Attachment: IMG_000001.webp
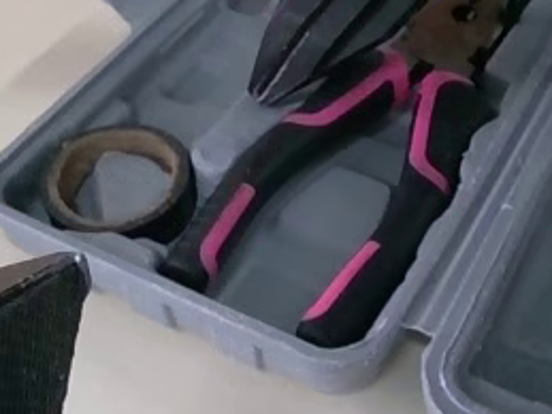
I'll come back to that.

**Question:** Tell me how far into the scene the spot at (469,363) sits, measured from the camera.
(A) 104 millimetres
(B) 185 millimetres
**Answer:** B

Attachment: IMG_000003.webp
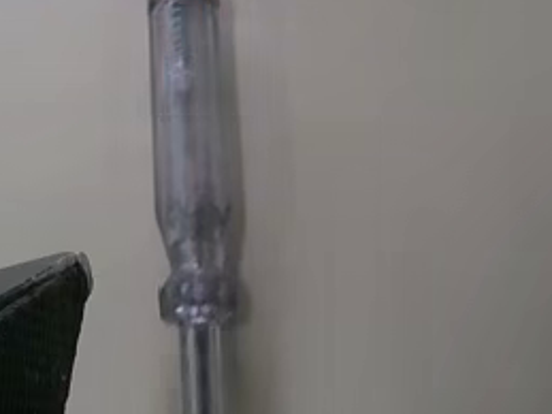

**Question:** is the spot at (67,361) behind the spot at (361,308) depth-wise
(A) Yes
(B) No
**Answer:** B

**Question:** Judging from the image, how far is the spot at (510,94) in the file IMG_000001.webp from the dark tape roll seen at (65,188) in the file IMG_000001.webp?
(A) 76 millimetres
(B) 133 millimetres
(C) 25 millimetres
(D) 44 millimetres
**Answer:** B

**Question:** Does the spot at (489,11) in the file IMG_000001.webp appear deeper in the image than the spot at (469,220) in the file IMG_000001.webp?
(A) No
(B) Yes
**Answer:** B

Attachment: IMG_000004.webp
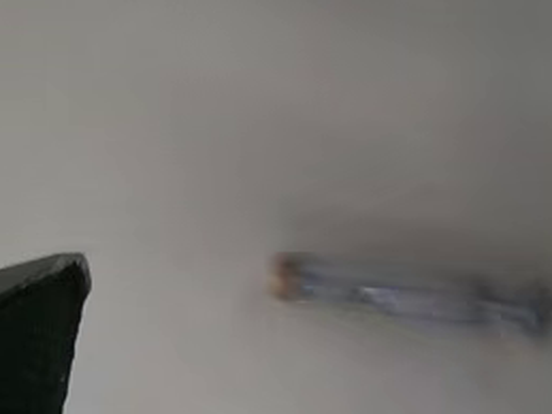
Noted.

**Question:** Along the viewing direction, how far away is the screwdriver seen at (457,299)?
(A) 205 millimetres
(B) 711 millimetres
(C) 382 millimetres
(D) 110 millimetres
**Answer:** A

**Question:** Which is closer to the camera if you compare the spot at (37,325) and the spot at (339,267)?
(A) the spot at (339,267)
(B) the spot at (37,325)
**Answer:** B

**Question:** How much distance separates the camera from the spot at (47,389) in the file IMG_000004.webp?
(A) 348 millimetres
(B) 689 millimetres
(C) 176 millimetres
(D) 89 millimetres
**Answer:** D

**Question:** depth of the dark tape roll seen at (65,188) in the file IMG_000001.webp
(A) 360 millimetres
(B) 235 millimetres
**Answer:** B

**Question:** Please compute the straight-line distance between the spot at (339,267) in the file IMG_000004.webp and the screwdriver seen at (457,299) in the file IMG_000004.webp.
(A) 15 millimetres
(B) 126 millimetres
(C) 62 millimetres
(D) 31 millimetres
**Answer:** D

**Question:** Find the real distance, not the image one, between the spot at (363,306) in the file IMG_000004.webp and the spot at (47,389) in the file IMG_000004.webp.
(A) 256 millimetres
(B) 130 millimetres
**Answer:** B

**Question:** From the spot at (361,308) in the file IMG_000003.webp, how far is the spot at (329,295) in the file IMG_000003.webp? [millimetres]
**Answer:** 6 millimetres

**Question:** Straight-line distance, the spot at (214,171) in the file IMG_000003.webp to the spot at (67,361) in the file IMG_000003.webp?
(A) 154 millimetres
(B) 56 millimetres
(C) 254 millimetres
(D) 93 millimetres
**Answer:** B

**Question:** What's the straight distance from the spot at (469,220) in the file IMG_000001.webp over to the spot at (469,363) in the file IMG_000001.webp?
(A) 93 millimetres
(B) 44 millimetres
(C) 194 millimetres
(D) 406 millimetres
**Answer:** B

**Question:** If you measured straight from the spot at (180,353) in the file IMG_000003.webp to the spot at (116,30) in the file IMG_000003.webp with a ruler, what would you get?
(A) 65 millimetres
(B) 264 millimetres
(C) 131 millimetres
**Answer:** A

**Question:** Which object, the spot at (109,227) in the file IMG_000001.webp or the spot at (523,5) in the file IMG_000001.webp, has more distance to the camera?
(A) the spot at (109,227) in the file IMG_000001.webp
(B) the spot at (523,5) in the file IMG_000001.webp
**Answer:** B

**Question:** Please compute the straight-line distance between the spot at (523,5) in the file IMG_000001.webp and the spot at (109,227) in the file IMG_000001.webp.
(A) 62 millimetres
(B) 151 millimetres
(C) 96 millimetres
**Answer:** B

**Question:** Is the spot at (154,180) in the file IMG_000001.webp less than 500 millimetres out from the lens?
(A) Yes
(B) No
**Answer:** A

